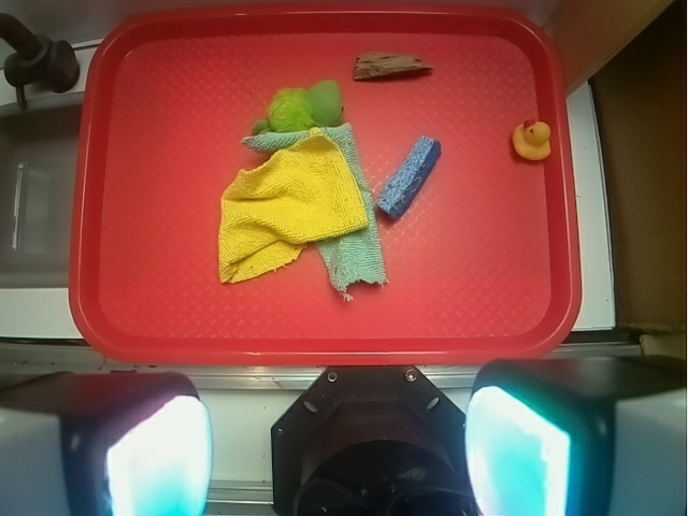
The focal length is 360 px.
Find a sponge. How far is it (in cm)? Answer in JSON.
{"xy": [409, 177], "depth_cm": 26.8}
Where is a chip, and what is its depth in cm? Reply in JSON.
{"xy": [391, 67], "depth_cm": 28.8}
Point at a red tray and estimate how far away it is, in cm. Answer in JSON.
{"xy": [323, 333], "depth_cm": 27.9}
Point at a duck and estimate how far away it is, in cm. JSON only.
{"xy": [532, 140], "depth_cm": 27.5}
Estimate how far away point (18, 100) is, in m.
0.306
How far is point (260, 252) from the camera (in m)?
0.281
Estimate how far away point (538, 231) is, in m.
0.285
